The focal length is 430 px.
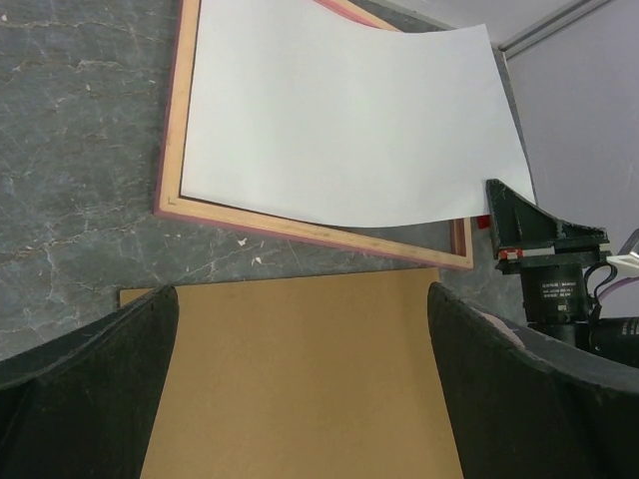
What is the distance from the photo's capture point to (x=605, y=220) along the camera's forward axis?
2.435 feet

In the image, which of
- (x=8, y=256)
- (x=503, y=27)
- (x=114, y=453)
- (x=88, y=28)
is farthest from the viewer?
(x=503, y=27)

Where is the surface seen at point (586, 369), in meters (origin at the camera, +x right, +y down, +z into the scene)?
(0.047, 0.023, 0.077)

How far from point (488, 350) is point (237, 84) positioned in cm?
43.1

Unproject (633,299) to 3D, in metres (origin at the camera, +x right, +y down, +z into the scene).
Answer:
(0.513, 0.099, 0.715)

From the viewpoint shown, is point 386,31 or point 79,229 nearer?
point 79,229

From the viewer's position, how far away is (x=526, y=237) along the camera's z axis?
44.7cm

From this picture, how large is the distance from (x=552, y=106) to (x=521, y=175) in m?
0.417

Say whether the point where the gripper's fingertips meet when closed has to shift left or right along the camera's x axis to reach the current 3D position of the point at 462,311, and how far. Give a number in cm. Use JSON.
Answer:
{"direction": "right", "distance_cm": 4.5}

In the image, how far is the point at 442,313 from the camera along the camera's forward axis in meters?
0.131

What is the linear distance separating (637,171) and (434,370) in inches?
19.01

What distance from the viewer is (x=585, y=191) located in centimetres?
76.7

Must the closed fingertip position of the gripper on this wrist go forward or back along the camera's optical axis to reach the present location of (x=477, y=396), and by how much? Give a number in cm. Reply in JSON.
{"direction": "back", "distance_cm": 4.3}

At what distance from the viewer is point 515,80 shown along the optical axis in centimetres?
86.0

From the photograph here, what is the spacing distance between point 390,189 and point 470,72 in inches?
7.53

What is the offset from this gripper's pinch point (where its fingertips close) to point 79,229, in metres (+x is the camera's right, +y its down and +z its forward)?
(-0.193, -0.028, 0.202)

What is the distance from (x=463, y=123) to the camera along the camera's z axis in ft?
1.778

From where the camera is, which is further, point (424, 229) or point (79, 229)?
point (424, 229)

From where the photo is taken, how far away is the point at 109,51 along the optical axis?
395mm

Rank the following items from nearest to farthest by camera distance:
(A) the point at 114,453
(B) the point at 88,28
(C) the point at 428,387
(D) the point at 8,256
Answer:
(A) the point at 114,453 → (D) the point at 8,256 → (B) the point at 88,28 → (C) the point at 428,387

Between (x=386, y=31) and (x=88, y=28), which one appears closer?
(x=88, y=28)

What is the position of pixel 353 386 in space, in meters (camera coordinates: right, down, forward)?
(0.038, 0.162, 0.476)

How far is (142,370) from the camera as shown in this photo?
0.374 feet

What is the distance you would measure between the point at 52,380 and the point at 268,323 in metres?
0.362

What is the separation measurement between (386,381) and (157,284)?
0.286 metres

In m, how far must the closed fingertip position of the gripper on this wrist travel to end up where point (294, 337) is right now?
0.308

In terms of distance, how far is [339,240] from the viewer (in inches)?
19.38
